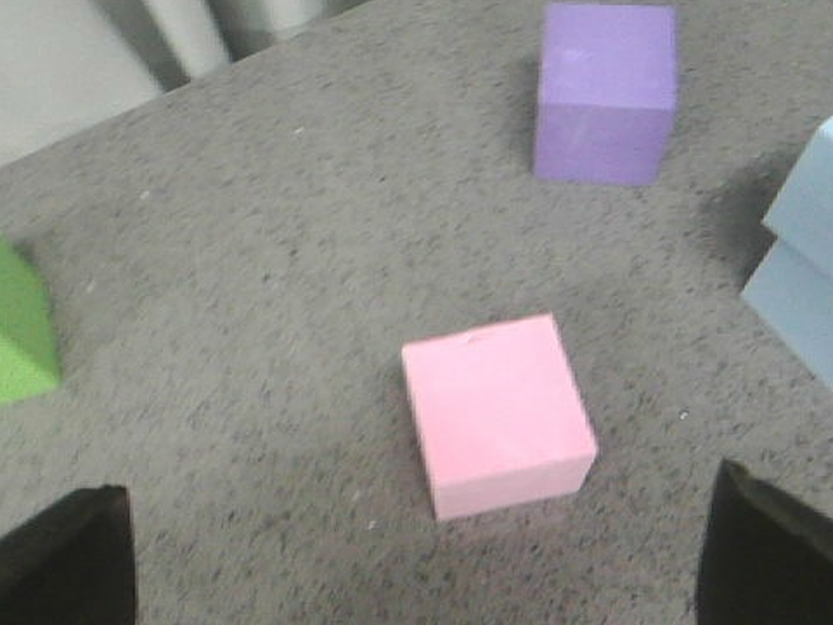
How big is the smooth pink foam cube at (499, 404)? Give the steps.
Physical size ≈ 7.4 cm
Edge pixels: (483, 328), (521, 501)
Apparent size = √((521 - 483)² + (501 - 328)²) = 177 px
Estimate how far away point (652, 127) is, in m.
0.384
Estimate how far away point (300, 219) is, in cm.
43.3
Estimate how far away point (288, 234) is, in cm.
43.0
